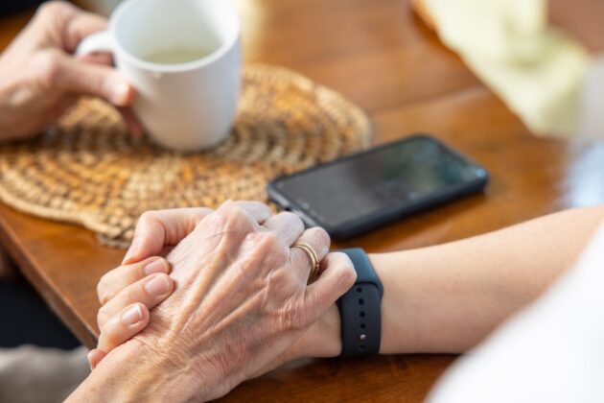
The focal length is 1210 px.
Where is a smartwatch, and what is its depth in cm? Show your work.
Position in the image: (361, 309)
Edge pixels: (360, 355), (362, 250)
Size in the image = √((362 − 360)² + (355 − 250)²) = 105 px
Actual size ≈ 5.6 cm
Depth = focal length × actual size / size in the image = 1210 × 5.6 / 105 = 64.5 cm
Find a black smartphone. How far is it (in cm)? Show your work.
Position in the image: (379, 186)
Edge pixels: (277, 203), (484, 169)
Size in the image = √((484 − 277)² + (203 − 169)²) = 210 px
Actual size ≈ 12.9 cm
Depth = focal length × actual size / size in the image = 1210 × 12.9 / 210 = 74.3 cm
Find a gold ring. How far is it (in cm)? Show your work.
Position in the image: (312, 257)
Edge pixels: (301, 242), (317, 276)
Size in the image = √((317 − 301)² + (276 − 242)²) = 38 px
Actual size ≈ 2.0 cm
Depth = focal length × actual size / size in the image = 1210 × 2.0 / 38 = 63.7 cm
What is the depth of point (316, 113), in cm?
84.5
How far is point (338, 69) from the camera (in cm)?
89.3
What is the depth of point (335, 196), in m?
0.737
